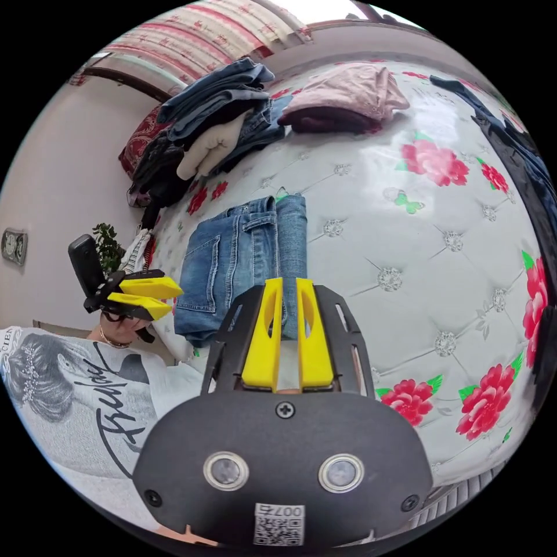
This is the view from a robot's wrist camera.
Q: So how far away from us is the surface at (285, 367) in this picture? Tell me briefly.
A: Looks like 28.1 cm.
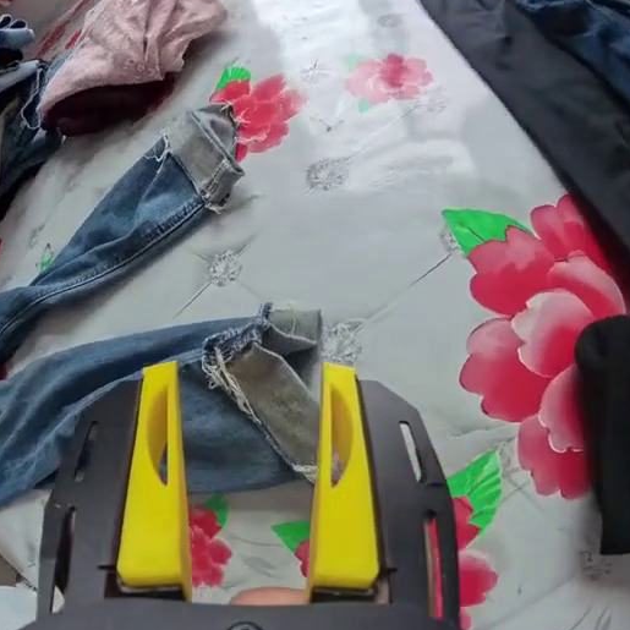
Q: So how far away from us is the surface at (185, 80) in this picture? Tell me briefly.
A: Looks like 47.7 cm.
